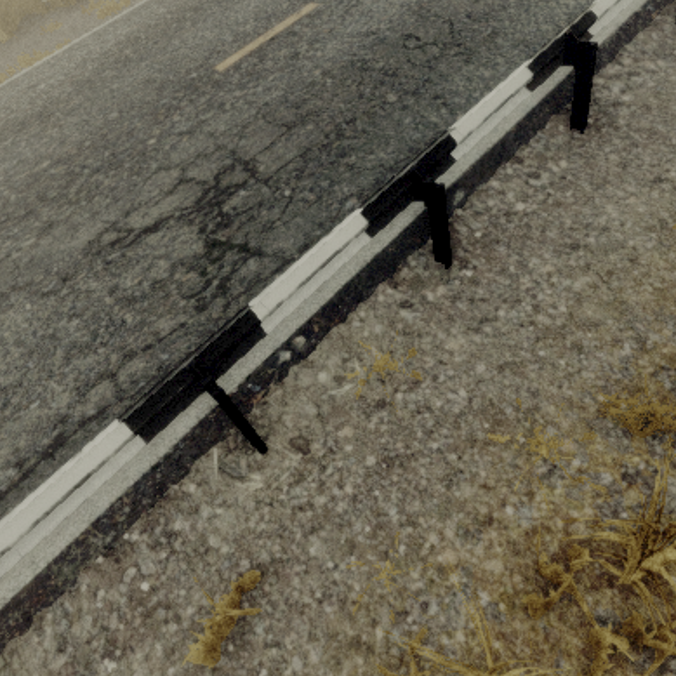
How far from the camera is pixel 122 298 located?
4816mm

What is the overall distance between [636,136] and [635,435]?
2.89 metres

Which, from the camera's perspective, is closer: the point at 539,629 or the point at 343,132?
the point at 539,629

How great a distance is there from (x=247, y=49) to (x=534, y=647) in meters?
6.81

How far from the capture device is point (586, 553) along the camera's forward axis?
2934 millimetres

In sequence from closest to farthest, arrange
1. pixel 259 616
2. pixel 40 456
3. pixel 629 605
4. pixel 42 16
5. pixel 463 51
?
pixel 629 605
pixel 259 616
pixel 40 456
pixel 463 51
pixel 42 16

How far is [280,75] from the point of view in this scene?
6.25m

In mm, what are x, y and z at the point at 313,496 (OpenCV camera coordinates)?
(-164, 991, 3772)

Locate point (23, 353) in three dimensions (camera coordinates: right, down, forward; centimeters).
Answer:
(-266, 10, 469)

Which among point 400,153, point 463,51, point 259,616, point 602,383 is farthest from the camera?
point 463,51

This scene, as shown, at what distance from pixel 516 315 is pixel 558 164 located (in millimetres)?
1697

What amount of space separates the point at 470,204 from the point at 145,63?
525cm

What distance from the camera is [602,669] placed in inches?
112

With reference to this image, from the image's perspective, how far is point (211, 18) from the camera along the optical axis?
7.59 metres

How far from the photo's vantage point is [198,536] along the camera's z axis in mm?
3782

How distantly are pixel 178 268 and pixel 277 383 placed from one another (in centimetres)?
150

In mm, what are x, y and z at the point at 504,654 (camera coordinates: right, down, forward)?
(851, 1590, 3123)

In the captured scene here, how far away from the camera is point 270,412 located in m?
4.12

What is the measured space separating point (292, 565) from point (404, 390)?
4.35ft

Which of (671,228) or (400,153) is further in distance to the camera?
(400,153)

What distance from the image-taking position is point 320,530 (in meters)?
3.65

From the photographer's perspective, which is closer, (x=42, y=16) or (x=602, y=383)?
(x=602, y=383)

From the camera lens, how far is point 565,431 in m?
3.64
